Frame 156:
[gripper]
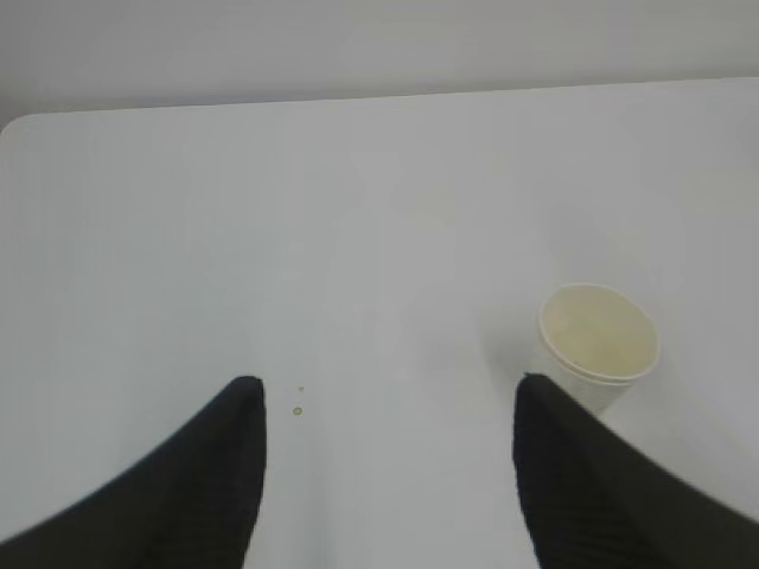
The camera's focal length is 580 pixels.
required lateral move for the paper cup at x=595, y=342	right
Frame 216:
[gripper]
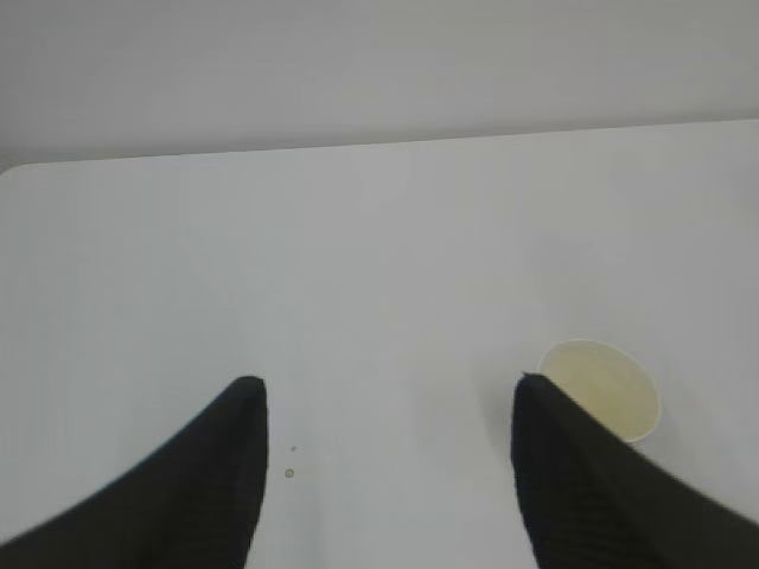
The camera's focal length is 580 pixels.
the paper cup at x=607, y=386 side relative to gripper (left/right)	right
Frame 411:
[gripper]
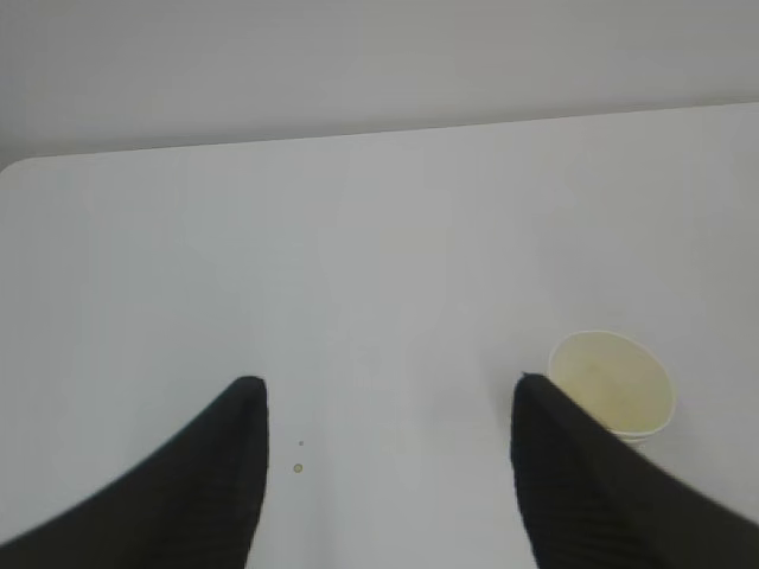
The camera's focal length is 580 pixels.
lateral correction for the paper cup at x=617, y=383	right
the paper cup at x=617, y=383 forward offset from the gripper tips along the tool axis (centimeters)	23
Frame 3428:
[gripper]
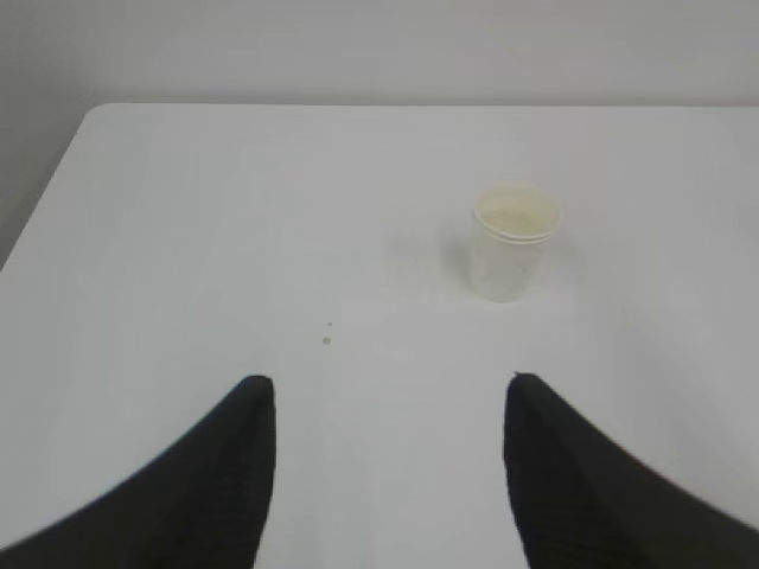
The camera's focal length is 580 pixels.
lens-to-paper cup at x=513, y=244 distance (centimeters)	46
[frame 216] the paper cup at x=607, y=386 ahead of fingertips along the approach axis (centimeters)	23
